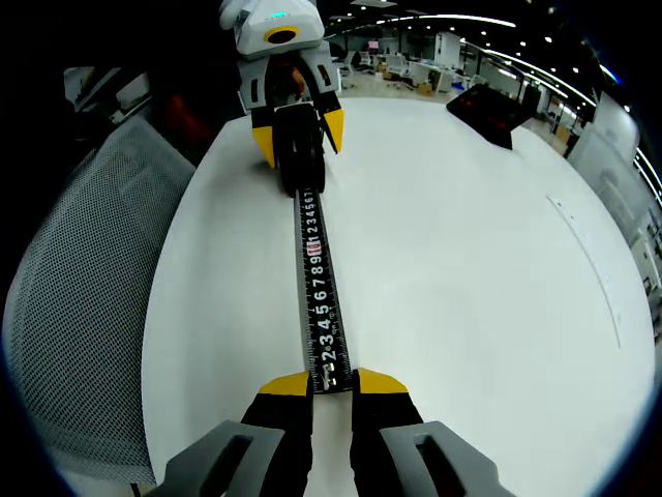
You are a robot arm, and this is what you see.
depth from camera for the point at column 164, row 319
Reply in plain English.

The point at column 164, row 319 is at a depth of 14.4 centimeters.

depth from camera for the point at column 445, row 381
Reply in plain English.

The point at column 445, row 381 is at a depth of 11.6 centimeters.

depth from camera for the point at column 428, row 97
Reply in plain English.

The point at column 428, row 97 is at a depth of 254.9 centimeters.

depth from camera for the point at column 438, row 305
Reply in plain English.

The point at column 438, row 305 is at a depth of 14.6 centimeters.

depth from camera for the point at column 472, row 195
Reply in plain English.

The point at column 472, row 195 is at a depth of 21.3 centimeters.

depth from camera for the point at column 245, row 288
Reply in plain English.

The point at column 245, row 288 is at a depth of 16.0 centimeters.

